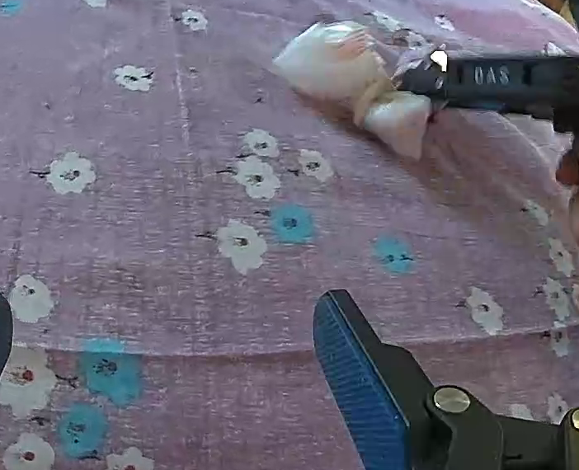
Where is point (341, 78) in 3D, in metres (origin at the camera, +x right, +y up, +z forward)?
(0.034, 0.092, 0.295)

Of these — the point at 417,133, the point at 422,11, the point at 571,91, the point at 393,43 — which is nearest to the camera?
the point at 571,91

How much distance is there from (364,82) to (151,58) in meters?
0.13

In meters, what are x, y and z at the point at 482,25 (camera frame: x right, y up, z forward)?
(0.207, 0.199, 0.460)

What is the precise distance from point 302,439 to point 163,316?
0.245 ft

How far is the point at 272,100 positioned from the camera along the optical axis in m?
0.29

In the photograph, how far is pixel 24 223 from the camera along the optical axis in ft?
0.65

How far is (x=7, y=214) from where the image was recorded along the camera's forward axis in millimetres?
196

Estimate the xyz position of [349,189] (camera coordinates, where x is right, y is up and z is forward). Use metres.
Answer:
(0.032, 0.024, 0.271)

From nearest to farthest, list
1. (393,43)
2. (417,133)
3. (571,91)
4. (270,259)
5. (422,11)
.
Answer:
(571,91)
(270,259)
(417,133)
(393,43)
(422,11)

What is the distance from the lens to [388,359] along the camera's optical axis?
0.319ft

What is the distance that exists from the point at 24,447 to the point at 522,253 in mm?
278

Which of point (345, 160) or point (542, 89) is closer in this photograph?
point (542, 89)

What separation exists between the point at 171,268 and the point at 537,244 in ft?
0.75

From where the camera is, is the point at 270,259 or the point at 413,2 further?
the point at 413,2

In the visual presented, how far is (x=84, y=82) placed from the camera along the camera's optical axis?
256mm

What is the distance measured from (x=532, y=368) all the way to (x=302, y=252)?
14.2 centimetres

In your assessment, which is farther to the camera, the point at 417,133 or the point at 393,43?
the point at 393,43

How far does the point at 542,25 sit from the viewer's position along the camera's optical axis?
19.67 inches

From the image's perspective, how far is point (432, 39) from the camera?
410 mm

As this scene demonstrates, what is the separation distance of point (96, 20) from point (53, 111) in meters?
0.09

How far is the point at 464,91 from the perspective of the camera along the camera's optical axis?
0.745 ft

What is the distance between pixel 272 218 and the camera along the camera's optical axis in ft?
0.80
